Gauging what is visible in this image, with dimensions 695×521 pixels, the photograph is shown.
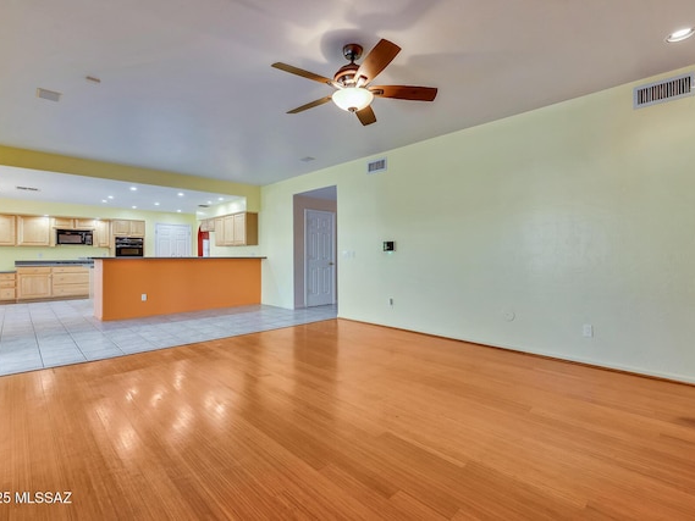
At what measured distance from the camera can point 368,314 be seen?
5.47 meters

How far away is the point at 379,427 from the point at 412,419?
0.26m

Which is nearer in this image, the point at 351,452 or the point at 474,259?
the point at 351,452

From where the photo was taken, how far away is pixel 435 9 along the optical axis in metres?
2.12

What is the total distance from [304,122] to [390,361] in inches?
116

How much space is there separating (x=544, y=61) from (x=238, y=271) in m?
6.64

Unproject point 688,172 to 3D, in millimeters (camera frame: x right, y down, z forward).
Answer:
(2945, -760, 2757)

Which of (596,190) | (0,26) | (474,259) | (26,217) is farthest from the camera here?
(26,217)

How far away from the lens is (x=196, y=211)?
10.1 m

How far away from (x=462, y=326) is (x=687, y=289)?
84.7 inches

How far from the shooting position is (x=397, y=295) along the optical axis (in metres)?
5.02

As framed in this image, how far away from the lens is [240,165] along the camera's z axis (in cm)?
581

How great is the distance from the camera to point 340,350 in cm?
393

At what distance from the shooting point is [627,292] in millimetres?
3064

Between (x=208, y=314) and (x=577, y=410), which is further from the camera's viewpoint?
(x=208, y=314)

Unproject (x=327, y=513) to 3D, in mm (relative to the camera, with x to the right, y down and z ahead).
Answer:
(-85, 1120, 1462)

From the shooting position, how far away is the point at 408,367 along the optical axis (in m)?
3.31

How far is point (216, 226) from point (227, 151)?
13.4 ft

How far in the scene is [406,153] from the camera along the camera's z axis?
4863mm

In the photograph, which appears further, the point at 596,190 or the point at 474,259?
the point at 474,259

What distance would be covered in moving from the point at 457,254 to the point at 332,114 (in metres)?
2.32

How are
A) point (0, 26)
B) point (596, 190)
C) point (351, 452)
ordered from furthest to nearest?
1. point (596, 190)
2. point (0, 26)
3. point (351, 452)

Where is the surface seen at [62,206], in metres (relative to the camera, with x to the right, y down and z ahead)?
(-7.66, -1.45, 9.10)
